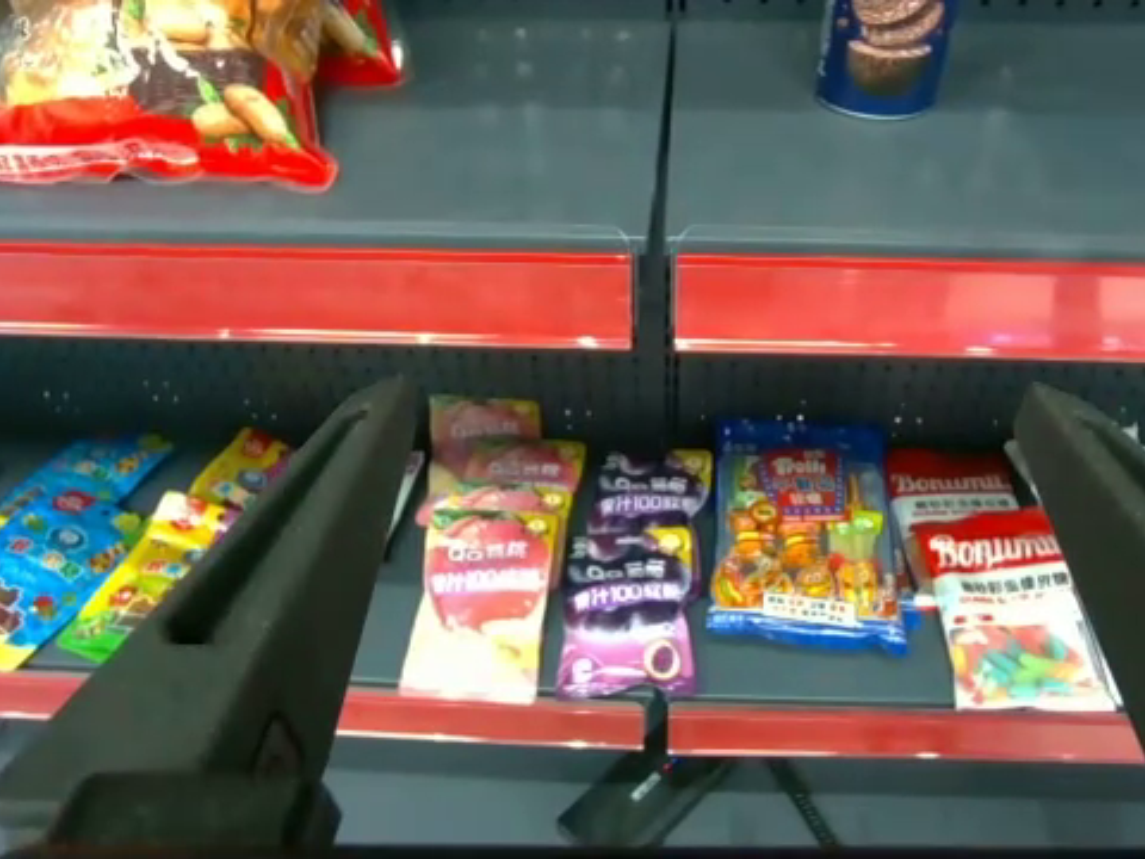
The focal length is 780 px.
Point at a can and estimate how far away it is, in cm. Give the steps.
Position in the image: (883, 87)
Edge pixels: (821, 59), (943, 59)
Size in the image = 943 - 821 = 122 px
Physical size: about 6.0 cm
Depth = focal length * physical size / size in the image = 780 * 6.0 / 122 = 38.4 cm
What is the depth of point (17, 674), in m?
0.680
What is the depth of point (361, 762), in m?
0.931
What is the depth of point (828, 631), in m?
0.605
